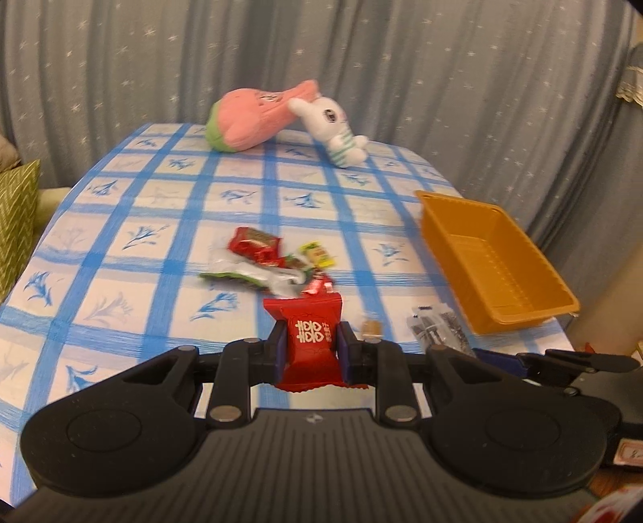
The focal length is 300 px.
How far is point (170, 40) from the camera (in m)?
0.571
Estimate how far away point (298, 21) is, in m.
0.572
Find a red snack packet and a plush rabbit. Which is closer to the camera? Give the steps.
Red snack packet: pixel (311, 316), depth ≈ 14.3 cm
Plush rabbit: pixel (322, 117), depth ≈ 53.7 cm
Compare the depths: 14.3 < 53.7
Closer: red snack packet
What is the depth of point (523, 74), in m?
0.740
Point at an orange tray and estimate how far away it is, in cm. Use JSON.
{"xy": [503, 282], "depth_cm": 43.3}
